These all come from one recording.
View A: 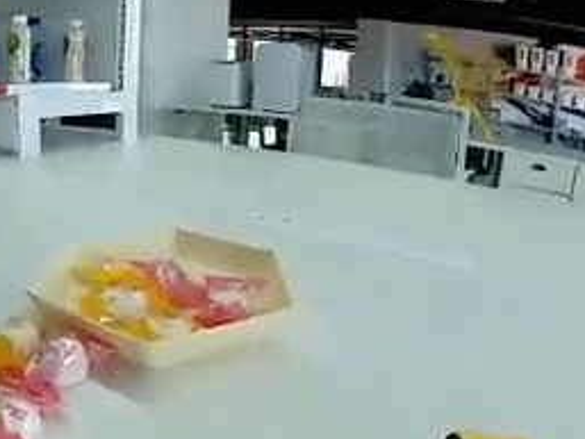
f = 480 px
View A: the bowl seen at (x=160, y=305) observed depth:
34.7 centimetres
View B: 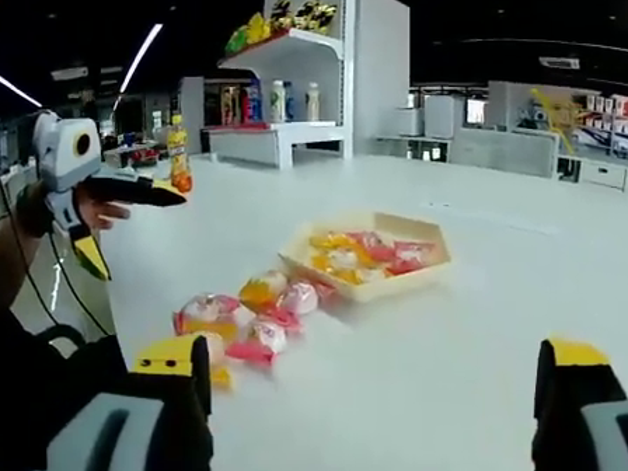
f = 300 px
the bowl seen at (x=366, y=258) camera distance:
34.8 centimetres
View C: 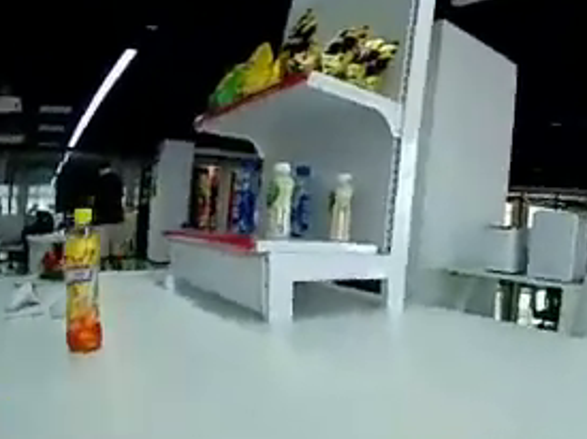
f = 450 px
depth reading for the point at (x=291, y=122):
128.0 centimetres
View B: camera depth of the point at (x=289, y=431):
16.7 centimetres
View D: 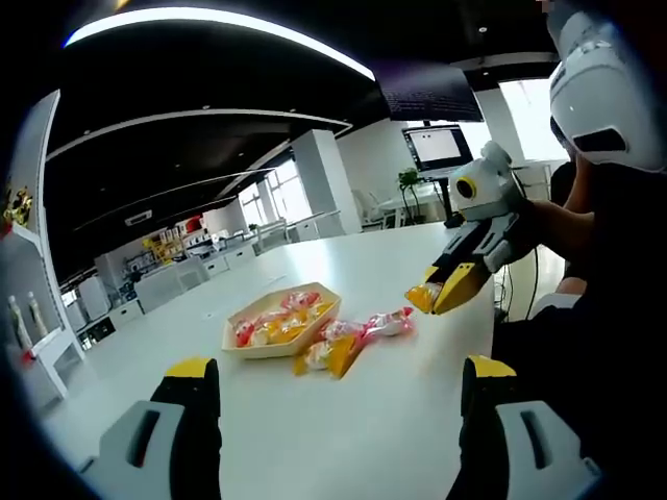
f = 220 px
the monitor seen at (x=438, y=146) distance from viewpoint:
86.5 centimetres
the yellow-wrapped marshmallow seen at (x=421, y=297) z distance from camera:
19.3 centimetres
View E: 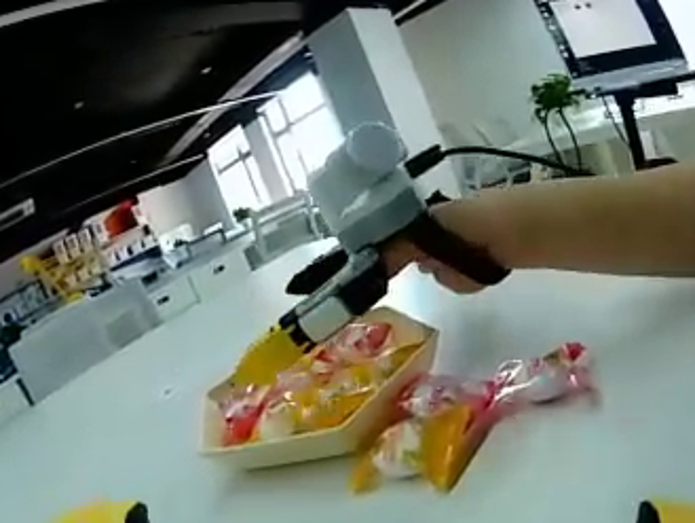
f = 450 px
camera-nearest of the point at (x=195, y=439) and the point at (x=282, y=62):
The point at (x=195, y=439)
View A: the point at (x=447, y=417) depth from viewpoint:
28.5 centimetres
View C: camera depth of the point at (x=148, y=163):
704.5 centimetres
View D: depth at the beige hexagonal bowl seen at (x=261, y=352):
25.6 centimetres
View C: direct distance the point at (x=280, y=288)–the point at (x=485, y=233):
204.6 centimetres
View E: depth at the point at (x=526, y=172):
233.3 centimetres
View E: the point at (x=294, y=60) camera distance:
523.8 centimetres
